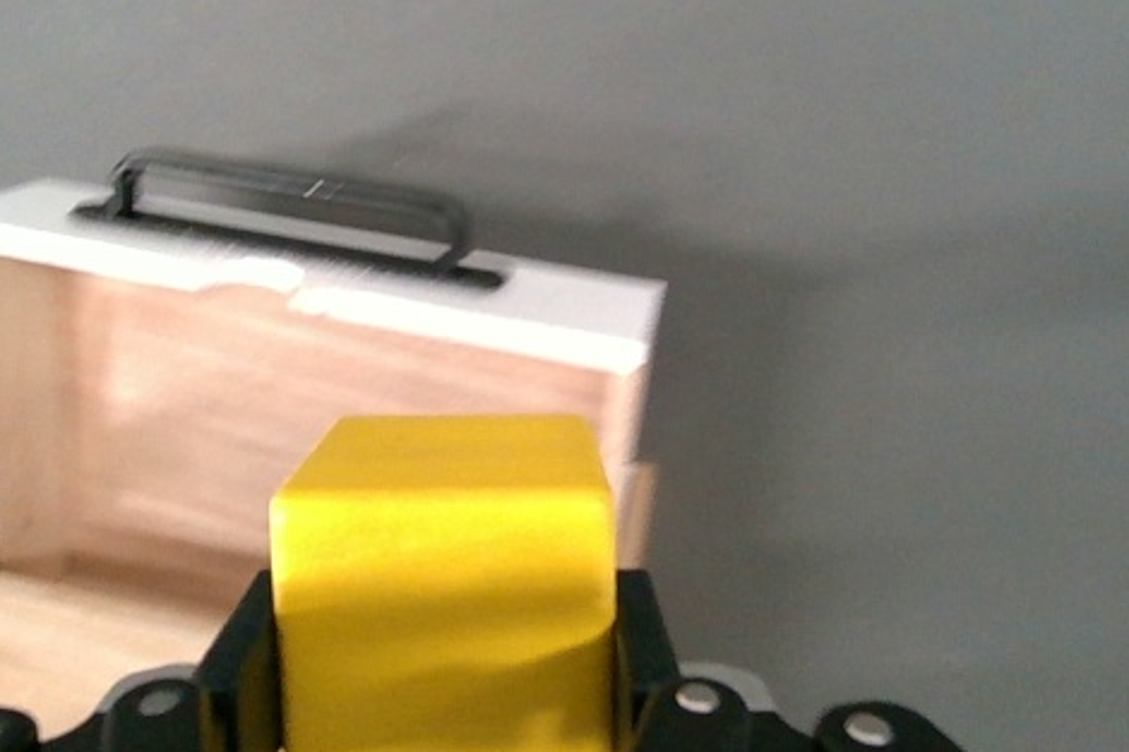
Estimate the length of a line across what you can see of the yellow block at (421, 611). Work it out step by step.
Physical span ≈ 5.0 cm
Endpoints: (277, 611), (613, 611)
Span in the image = 613 - 277 = 336 px
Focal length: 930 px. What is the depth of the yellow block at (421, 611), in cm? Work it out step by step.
Distance = focal length * physical span / span in the image = 930 * 5.0 / 336 = 13.8 cm
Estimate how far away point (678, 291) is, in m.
0.522
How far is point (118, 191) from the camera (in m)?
0.420
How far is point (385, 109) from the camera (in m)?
0.519
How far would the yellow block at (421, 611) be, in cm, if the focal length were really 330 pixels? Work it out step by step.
Distance = focal length * physical span / span in the image = 330 * 5.0 / 336 = 4.9 cm
